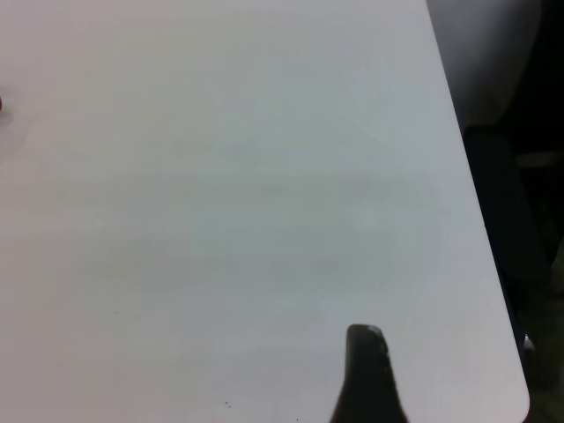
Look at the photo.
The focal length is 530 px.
The surface at (449,65) sits 1.06 m from the camera.
The camera is separated from the surface at (294,247) by 0.52 m.
From where the picture was taken, the surface at (390,223) is about 0.53 m away.
The depth of the surface at (400,374) is 0.46 m.
